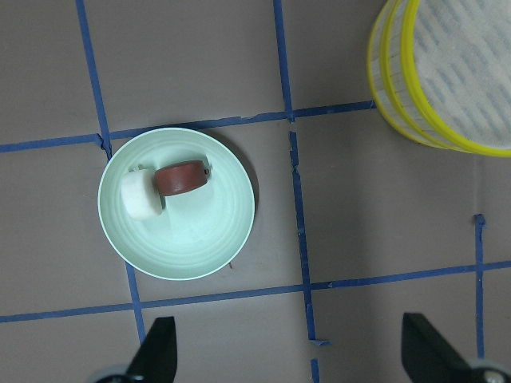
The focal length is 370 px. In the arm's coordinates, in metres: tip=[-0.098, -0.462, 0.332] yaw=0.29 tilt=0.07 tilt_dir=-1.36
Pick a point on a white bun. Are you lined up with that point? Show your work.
White bun: pixel (140, 195)
Spot straight below the gripper: (268, 192)
Offset right in the picture ≈ -0.158 m
Offset up in the picture ≈ 0.003 m
Picture right, in the arm's axes = (cos(yaw), sin(yaw)) = (cos(0.29), sin(0.29)) = (0.958, 0.286)
Picture up, in the arm's axes = (-sin(yaw), cos(yaw)) = (-0.286, 0.958)
Move = offset right × picture right + offset up × picture up = -0.158 × (0.958, 0.286) + 0.003 × (-0.286, 0.958) = (-0.152, -0.042) m
New position = tip + move = (-0.098, -0.462) + (-0.152, -0.042) = (-0.250, -0.504) m
Length of the move = √((-0.152)² + (-0.042)²) = 0.158 m
Lined up (within 0.02 m)? 0.158 ≥ 0.02, so no
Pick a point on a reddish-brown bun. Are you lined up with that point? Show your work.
Reddish-brown bun: pixel (180, 177)
Spot straight below the gripper: (268, 192)
Offset right in the picture ≈ -0.107 m
Offset up in the picture ≈ 0.027 m
Picture right, in the arm's axes = (cos(yaw), sin(yaw)) = (cos(0.29), sin(0.29)) = (0.958, 0.286)
Picture up, in the arm's axes = (-sin(yaw), cos(yaw)) = (-0.286, 0.958)
Move = offset right × picture right + offset up × picture up = -0.107 × (0.958, 0.286) + 0.027 × (-0.286, 0.958) = (-0.110, -0.005) m
New position = tip + move = (-0.098, -0.462) + (-0.110, -0.005) = (-0.208, -0.467) m
Length of the move = √((-0.110)² + (-0.005)²) = 0.110 m
Lined up (within 0.02 m)? 0.110 ≥ 0.02, so no
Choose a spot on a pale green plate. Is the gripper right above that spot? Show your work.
Pale green plate: pixel (195, 243)
Spot straight below the gripper: (268, 192)
Offset right in the picture ≈ -0.101 m
Offset up in the picture ≈ -0.071 m
Picture right, in the arm's axes = (cos(yaw), sin(yaw)) = (cos(0.29), sin(0.29)) = (0.958, 0.286)
Picture up, in the arm's axes = (-sin(yaw), cos(yaw)) = (-0.286, 0.958)
Move = offset right × picture right + offset up × picture up = -0.101 × (0.958, 0.286) + (-0.071) × (-0.286, 0.958) = (-0.076, -0.097) m
New position = tip + move = (-0.098, -0.462) + (-0.076, -0.097) = (-0.174, -0.559) m
Length of the move = √((-0.076)² + (-0.097)²) = 0.123 m
Lined up (within 0.02 m)? 0.123 ≥ 0.02, so no
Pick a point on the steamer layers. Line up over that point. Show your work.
Steamer layers: pixel (397, 96)
Spot straight below the gripper: (268, 192)
Offset right in the picture ≈ 0.136 m
Offset up in the picture ≈ 0.117 m
Picture right, in the arm's axes = (cos(yaw), sin(yaw)) = (cos(0.29), sin(0.29)) = (0.958, 0.286)
Picture up, in the arm's axes = (-sin(yaw), cos(yaw)) = (-0.286, 0.958)
Move = offset right × picture right + offset up × picture up = 0.136 × (0.958, 0.286) + 0.117 × (-0.286, 0.958) = (0.097, 0.151) m
New position = tip + move = (-0.098, -0.462) + (0.097, 0.151) = (-0.001, -0.311) m
Length of the move = √(0.097² + 0.151²) = 0.179 m
Lined up before the move (within 0.02 m)? 0.179 ≥ 0.02, so no
